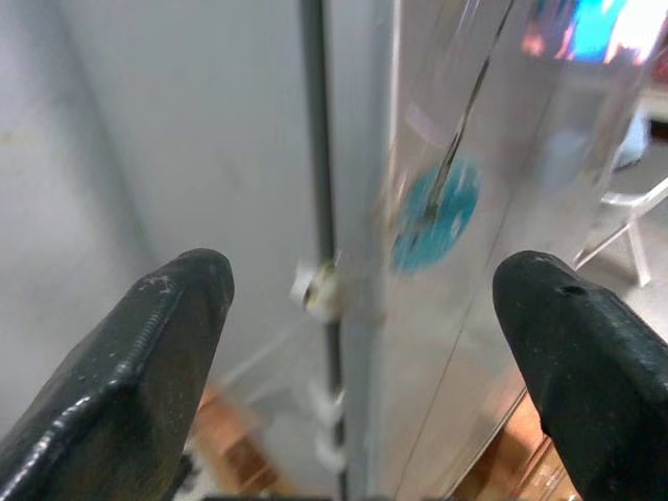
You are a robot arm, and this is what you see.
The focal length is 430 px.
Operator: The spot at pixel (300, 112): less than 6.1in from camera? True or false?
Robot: false
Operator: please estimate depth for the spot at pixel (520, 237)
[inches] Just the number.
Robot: 14
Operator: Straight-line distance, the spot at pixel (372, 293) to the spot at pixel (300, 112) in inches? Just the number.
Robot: 4
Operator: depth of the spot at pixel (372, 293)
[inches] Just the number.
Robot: 9
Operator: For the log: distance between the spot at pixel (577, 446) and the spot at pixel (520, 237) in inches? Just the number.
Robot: 12
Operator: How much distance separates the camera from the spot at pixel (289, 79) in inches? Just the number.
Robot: 8
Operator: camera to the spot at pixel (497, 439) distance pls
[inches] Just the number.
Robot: 30
